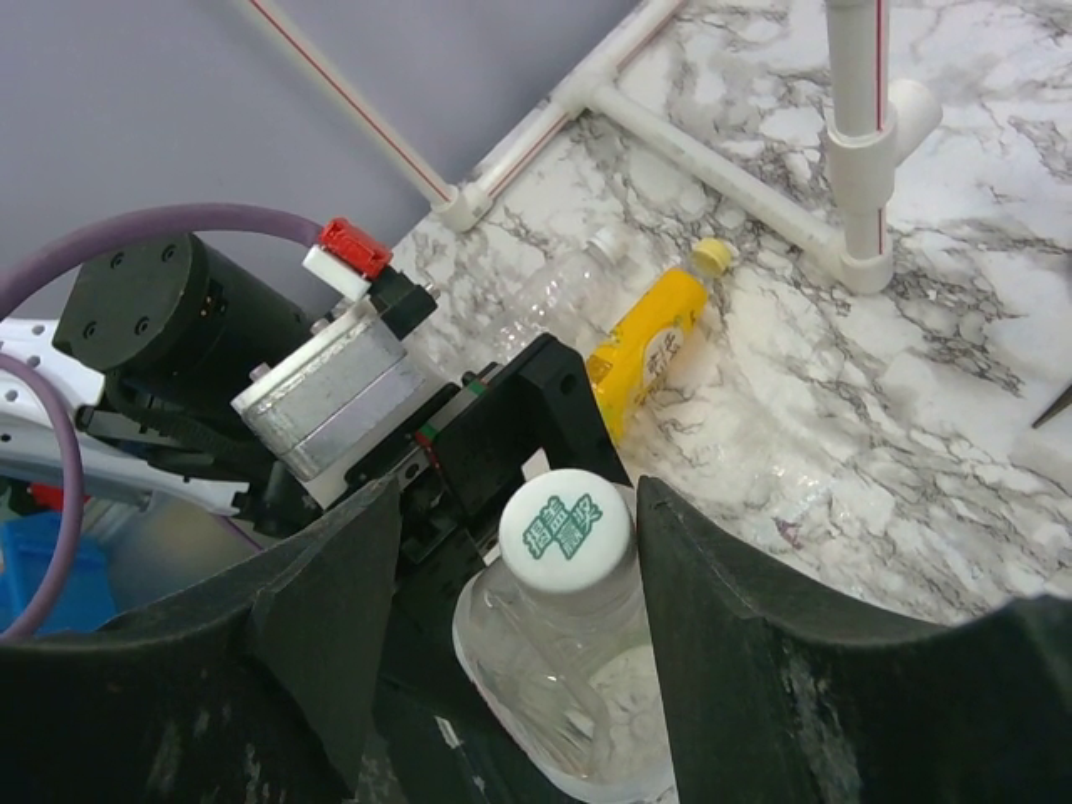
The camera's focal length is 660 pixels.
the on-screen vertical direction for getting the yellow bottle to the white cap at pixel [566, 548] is down
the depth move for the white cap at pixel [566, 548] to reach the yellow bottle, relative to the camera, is farther
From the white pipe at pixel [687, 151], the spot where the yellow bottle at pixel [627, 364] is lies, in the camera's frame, 6.7 centimeters to the left, 19.5 centimeters down and 9.7 centimeters back.
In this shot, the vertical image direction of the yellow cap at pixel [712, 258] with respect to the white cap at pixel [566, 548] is up.
